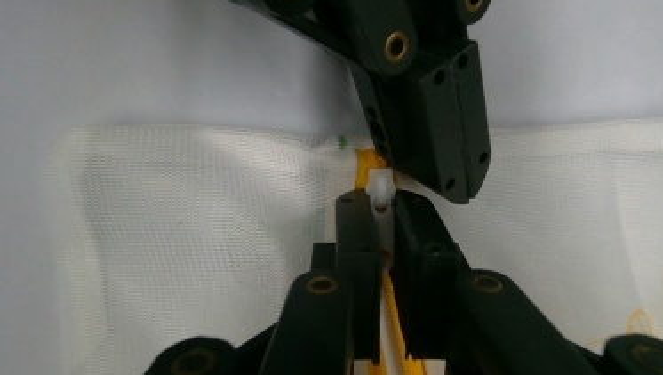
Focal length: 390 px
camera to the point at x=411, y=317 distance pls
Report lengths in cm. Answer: Approximately 6.7cm.
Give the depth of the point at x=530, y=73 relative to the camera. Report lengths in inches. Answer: Close to 4.8in.
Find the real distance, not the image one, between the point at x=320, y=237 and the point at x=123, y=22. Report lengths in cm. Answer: About 8.0cm apart.
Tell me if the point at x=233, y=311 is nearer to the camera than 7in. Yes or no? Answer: yes
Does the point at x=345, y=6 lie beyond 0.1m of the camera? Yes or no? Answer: no
